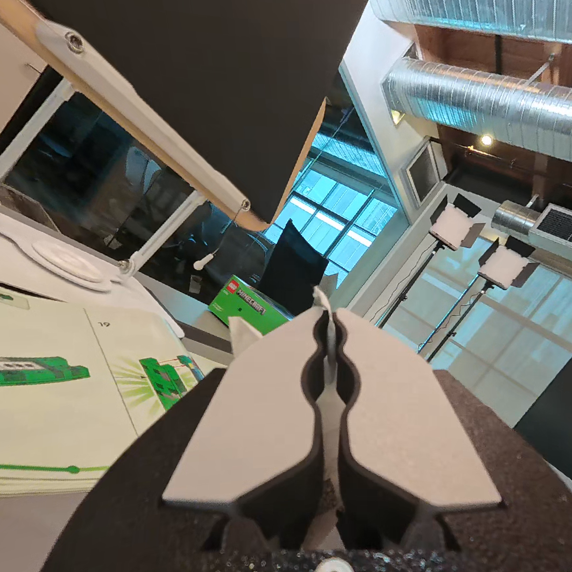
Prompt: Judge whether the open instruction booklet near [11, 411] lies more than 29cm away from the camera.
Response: No.

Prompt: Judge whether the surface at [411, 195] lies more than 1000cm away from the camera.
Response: No.

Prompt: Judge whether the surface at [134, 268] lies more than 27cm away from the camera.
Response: Yes.

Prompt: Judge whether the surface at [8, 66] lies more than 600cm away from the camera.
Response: No.

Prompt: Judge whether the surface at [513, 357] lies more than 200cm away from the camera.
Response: Yes.

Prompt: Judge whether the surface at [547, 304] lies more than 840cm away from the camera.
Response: No.

